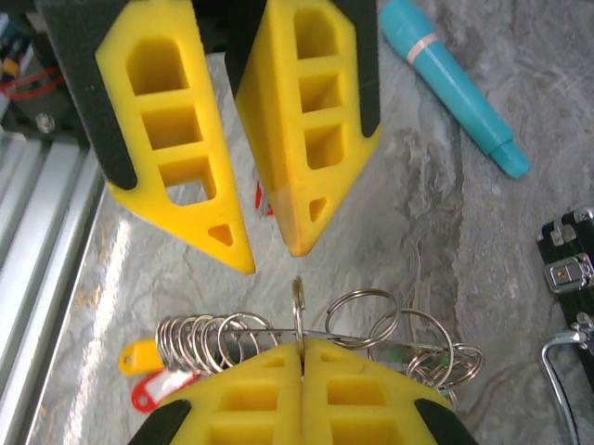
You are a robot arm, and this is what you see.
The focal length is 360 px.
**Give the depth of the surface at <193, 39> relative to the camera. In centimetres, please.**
7.2 cm

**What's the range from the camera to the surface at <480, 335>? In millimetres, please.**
301 mm

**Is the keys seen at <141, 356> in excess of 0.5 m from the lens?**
no

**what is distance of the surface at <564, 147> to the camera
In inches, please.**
16.1 in

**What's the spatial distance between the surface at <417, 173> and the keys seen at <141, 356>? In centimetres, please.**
28.5 cm

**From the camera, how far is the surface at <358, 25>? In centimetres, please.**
8.3 cm

